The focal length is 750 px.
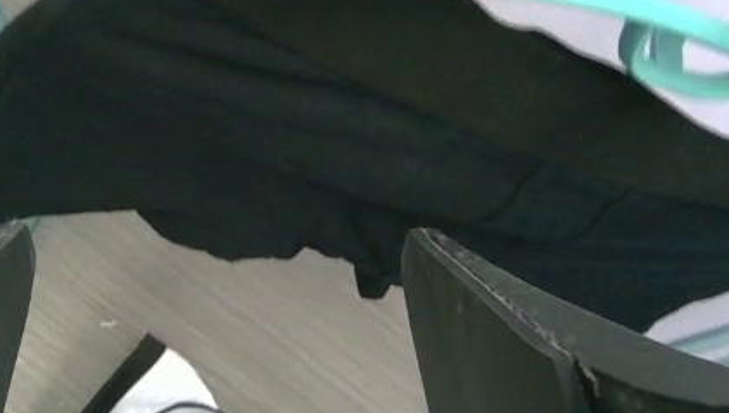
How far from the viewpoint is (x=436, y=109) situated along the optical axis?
242mm

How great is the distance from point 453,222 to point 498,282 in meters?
0.189

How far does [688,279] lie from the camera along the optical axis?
1.190 feet

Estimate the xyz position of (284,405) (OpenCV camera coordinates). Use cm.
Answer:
(-6.7, 16.1, 61.7)

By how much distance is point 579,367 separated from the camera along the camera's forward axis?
0.281 ft

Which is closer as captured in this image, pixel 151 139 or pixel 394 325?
pixel 151 139

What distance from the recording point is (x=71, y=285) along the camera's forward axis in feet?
1.826

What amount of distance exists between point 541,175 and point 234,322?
0.394 metres

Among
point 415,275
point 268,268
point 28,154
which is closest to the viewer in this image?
point 415,275

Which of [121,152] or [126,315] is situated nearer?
[121,152]

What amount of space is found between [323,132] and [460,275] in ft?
0.438

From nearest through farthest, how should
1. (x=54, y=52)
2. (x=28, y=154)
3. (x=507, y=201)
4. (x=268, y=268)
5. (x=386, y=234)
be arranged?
(x=54, y=52), (x=28, y=154), (x=507, y=201), (x=386, y=234), (x=268, y=268)

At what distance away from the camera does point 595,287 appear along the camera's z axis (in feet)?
1.197

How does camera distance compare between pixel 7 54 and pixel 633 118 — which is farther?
pixel 633 118

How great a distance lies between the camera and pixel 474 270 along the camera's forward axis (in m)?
0.120

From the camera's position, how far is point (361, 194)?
0.282 meters

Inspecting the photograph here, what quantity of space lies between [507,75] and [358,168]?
0.059 meters

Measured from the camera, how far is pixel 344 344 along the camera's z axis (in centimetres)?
66.6

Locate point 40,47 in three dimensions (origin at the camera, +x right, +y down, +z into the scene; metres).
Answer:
(-0.095, -0.047, 0.206)

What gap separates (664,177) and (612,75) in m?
0.049

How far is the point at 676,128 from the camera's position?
266 mm

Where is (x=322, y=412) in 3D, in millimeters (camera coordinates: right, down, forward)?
(-37, 169, 632)

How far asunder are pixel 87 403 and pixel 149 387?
47 millimetres
